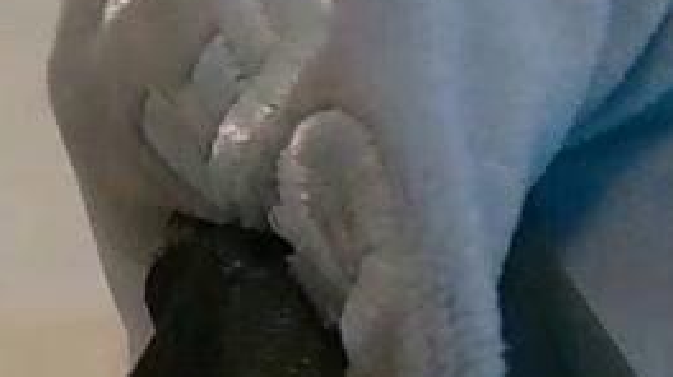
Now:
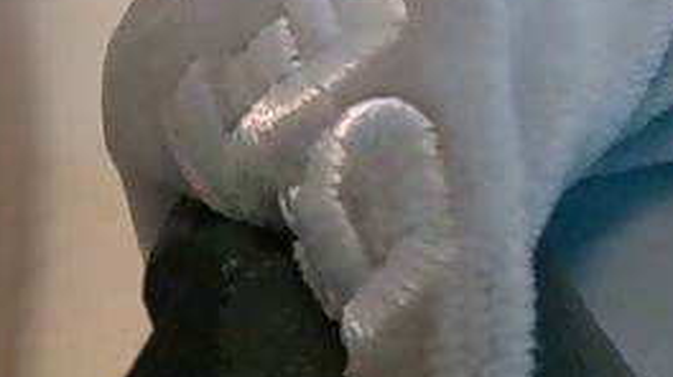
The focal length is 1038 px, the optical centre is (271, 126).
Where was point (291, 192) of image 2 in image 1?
moved
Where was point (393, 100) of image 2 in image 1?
moved
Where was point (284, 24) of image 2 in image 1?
moved
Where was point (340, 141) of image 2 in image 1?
moved
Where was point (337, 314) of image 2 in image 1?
on the gripper
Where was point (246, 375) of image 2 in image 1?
on the gripper
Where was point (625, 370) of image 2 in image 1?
on the gripper
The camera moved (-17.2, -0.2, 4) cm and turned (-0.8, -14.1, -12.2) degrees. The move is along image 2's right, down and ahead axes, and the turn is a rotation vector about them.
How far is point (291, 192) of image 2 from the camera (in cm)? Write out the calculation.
Match in image 1: it moved, so can't triangulate
Estimated depth: about 7.2 cm
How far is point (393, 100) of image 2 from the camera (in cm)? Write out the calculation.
Match in image 1: it moved, so can't triangulate
Estimated depth: about 7.2 cm
